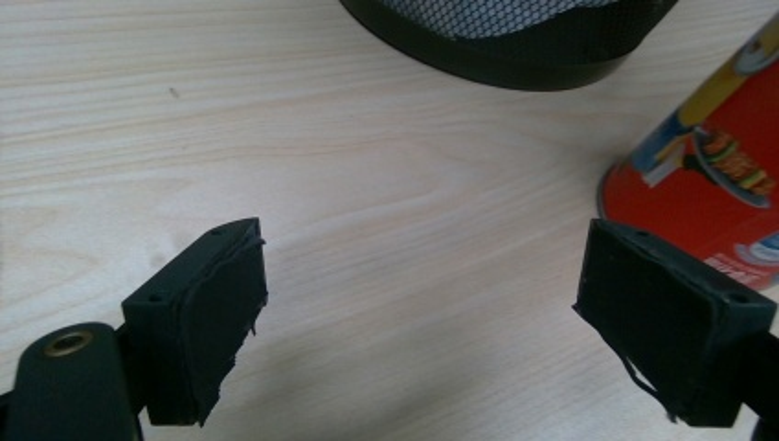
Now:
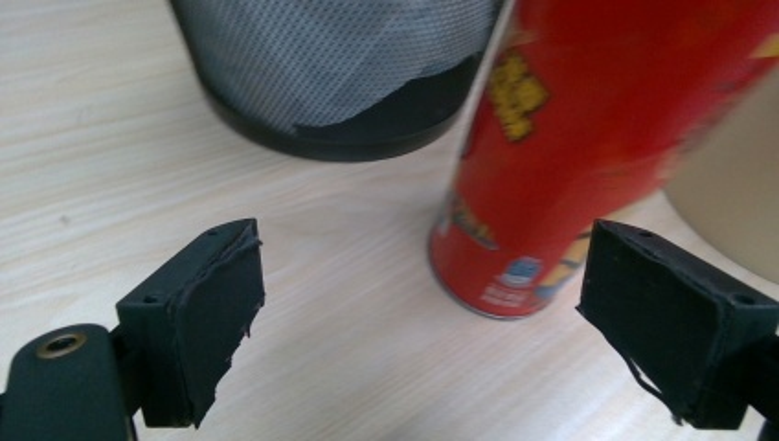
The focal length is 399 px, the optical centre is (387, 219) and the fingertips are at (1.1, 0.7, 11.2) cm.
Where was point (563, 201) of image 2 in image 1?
out of view
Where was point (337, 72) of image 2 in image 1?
out of view
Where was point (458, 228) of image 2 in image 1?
[696, 175]
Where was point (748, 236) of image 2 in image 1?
out of view
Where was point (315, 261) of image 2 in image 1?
[467, 193]
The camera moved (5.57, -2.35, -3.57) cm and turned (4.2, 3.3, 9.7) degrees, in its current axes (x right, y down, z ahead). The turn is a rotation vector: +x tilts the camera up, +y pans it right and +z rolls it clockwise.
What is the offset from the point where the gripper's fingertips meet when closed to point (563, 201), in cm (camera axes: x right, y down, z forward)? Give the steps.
Match in image 1: out of view, so can't triangulate
Depth by eye: about 12.1 cm
Right of the camera = (x - centre x) * depth / focal length = (563 - 387) * 12.1 / 399 = 5.3 cm
Down from the camera = (y - centre y) * depth / focal length = (201 - 219) * 12.1 / 399 = -0.5 cm
From the fingertips = (right, down, depth) - fingertips = (5.3, -0.5, 12.1) - (1.1, 0.7, 11.2) = (4.2, -1.2, 0.9) cm
If I closed now, would that point be between the fingertips? maybe
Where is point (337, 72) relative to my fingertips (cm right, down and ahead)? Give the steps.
Match in image 1: out of view, so can't triangulate
Depth by eye: about 18.6 cm
Right of the camera = (x - centre x) * depth / focal length = (337 - 387) * 18.6 / 399 = -2.3 cm
Down from the camera = (y - centre y) * depth / focal length = (72 - 219) * 18.6 / 399 = -6.9 cm
From the fingertips = (right, down, depth) - fingertips = (-2.3, -6.9, 18.6) - (1.1, 0.7, 11.2) = (-3.4, -7.6, 7.4) cm
If I closed now, would that point be between the fingertips? no
